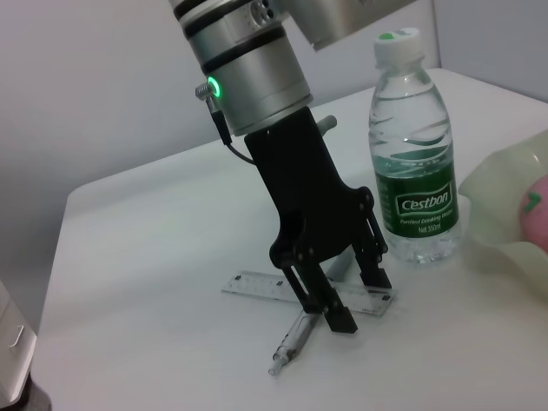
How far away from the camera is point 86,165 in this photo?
785 millimetres

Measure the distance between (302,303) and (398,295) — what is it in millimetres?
77

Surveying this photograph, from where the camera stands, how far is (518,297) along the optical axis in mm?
370

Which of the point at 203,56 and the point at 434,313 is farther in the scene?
the point at 434,313

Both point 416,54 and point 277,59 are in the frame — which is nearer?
point 277,59

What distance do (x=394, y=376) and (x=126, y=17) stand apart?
23.32 inches

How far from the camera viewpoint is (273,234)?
527 millimetres

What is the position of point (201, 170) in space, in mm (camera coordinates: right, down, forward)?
(-98, -47, 716)

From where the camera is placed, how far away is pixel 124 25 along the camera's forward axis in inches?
28.33

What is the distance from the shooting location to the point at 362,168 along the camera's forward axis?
0.60 metres

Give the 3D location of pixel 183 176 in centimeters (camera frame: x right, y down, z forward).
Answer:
(-12.2, -3.9, 71.3)

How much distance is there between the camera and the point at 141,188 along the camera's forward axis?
71.5 centimetres

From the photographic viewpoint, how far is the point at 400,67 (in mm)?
360

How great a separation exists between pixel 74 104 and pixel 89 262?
27.9 cm

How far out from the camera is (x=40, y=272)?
2.734ft

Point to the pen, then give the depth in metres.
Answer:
[301, 337], 0.378 metres

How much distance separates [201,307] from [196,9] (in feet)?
0.83

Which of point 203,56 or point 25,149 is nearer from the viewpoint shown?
point 203,56
